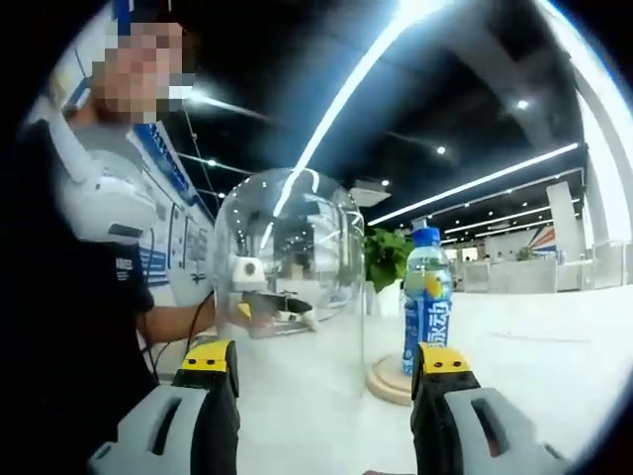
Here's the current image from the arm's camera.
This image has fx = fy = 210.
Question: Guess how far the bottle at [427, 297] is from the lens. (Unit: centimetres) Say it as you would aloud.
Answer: twenty-four centimetres

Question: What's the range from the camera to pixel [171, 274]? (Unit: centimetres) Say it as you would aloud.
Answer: two hundred forty-three centimetres

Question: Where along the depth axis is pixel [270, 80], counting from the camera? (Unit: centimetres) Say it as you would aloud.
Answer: one hundred seventy-five centimetres

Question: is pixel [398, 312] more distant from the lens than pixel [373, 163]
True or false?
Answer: false

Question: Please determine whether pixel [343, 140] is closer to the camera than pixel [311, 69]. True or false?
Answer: false

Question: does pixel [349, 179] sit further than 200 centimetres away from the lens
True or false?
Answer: true

